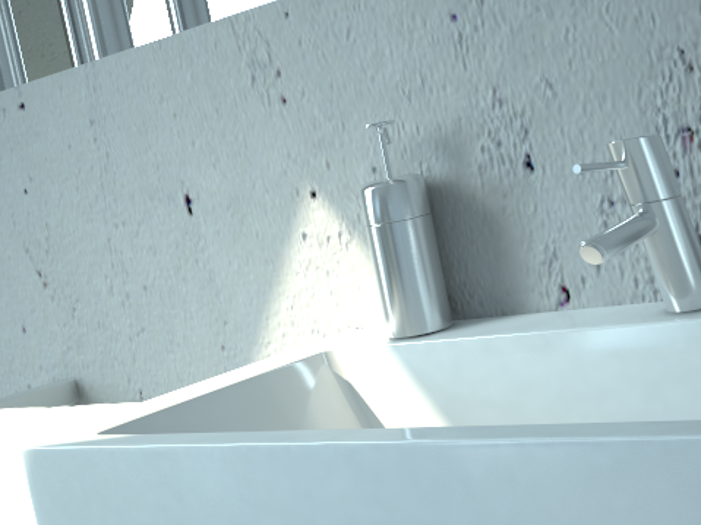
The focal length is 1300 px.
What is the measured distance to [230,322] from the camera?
1.41 metres

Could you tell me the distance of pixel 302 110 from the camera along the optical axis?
128 centimetres

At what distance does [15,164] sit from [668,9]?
0.89 metres

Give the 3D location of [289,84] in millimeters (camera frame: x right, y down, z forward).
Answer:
(-61, -176, 1289)

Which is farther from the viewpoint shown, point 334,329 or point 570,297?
point 334,329

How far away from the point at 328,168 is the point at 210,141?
166 mm

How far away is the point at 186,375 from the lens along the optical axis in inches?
57.9

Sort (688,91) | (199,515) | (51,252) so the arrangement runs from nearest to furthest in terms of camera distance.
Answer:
(199,515), (688,91), (51,252)

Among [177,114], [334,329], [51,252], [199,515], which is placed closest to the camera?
[199,515]

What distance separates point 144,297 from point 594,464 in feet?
2.99

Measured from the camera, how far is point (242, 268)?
138 centimetres

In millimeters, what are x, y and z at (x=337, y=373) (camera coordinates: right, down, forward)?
(-12, 103, 1205)

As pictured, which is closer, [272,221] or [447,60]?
[447,60]

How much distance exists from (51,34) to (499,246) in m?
0.80

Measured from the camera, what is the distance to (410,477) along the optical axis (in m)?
0.74

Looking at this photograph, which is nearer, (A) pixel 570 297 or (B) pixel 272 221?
(A) pixel 570 297

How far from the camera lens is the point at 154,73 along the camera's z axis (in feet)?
4.63

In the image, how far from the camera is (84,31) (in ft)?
5.44

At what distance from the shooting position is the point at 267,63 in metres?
1.30

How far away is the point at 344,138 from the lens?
4.12 feet

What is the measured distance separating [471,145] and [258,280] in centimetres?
32

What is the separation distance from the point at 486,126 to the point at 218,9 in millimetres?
477

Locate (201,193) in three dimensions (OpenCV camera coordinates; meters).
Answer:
(-0.16, -0.07, 1.40)
